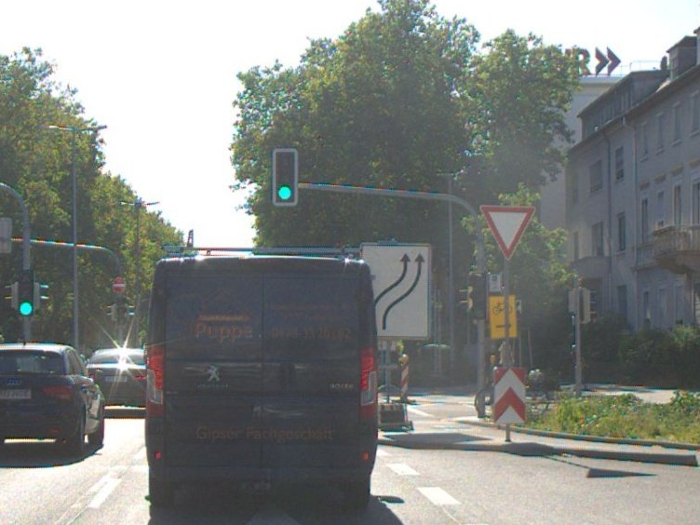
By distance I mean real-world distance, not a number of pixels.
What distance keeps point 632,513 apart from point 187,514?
12.7 feet

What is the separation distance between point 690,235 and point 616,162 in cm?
1524

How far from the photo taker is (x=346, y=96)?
3031 inches

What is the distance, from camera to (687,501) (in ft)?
45.2

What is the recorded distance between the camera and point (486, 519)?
12769mm

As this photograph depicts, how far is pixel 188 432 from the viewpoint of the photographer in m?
12.5

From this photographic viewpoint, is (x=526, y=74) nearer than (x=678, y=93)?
No

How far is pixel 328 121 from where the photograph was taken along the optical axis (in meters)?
77.5

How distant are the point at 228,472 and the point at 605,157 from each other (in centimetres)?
6346

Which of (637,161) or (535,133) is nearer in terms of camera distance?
(637,161)

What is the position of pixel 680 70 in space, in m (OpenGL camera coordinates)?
(14.15, 7.82, -65.46)

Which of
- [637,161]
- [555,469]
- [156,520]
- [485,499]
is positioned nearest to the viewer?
[156,520]

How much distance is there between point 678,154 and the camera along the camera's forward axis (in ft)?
202

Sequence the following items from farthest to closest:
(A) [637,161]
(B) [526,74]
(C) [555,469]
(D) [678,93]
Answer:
(B) [526,74] > (A) [637,161] > (D) [678,93] > (C) [555,469]

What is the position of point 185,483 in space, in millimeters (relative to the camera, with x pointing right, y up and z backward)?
(-1375, -1759, -12455)

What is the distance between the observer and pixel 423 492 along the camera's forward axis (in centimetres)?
1502

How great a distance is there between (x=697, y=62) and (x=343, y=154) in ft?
68.2

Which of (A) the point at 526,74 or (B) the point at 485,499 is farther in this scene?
(A) the point at 526,74

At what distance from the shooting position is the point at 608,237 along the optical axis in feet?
240

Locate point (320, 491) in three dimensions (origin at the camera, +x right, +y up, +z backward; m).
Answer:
(-0.27, -1.96, -13.47)

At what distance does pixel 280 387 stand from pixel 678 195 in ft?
169

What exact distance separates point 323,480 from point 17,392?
7435mm

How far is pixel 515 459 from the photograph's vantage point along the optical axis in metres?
18.7
